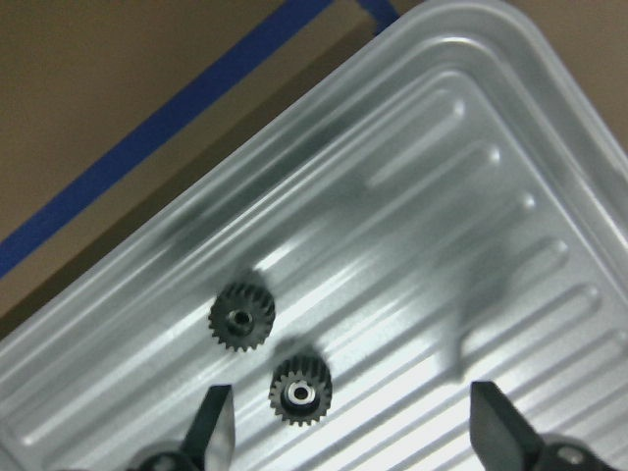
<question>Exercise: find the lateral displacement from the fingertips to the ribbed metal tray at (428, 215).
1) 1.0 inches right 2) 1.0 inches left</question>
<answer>1</answer>
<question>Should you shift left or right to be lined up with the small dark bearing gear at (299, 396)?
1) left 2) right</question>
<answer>1</answer>
